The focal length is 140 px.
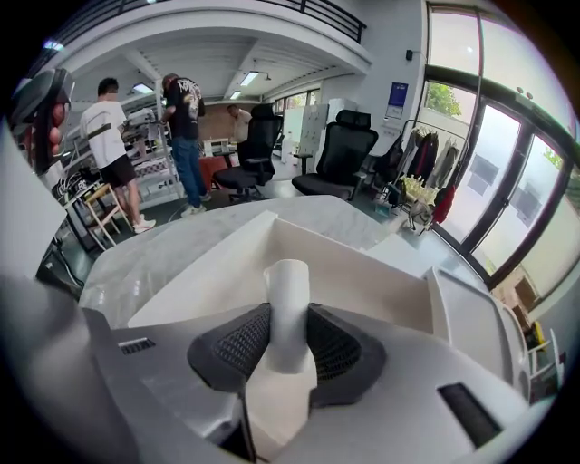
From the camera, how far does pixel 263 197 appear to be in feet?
5.25

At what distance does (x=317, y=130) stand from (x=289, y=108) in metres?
2.57

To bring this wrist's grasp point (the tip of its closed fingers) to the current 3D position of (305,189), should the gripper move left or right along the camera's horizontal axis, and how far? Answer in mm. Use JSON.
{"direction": "right", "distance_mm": 134}

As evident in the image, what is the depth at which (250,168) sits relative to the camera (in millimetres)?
1295

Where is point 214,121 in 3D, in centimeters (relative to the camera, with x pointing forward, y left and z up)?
(338.1, 246.7, 366.4)

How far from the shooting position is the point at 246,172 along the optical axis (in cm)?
122.6

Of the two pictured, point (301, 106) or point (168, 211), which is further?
point (301, 106)

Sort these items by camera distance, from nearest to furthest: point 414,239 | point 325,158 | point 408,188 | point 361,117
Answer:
1. point 361,117
2. point 325,158
3. point 414,239
4. point 408,188

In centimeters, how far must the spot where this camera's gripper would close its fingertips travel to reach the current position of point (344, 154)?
138.7

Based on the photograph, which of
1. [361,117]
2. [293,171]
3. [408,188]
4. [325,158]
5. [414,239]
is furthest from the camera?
[293,171]

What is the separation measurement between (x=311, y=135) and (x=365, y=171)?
1.56 meters

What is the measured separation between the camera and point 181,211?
1.43 meters

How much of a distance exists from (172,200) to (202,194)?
60.9 cm

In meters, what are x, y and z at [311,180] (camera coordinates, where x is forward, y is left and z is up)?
(1.157, -0.190, 0.471)

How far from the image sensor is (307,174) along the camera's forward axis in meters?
1.28

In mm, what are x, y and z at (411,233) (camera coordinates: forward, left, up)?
(1628, -1807, 8)

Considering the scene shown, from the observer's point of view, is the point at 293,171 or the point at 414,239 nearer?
the point at 414,239

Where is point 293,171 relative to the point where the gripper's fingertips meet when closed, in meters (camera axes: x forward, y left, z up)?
(3.112, -0.090, 1.599)

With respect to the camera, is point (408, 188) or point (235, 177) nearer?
point (235, 177)

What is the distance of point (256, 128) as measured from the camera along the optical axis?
1.17 m

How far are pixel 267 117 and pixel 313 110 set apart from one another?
2249 millimetres

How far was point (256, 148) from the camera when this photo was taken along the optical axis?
4.156ft

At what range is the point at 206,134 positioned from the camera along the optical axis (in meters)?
3.54

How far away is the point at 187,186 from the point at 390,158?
281.0 centimetres

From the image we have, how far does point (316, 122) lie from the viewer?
2.47 meters

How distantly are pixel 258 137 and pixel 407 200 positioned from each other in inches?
103.13
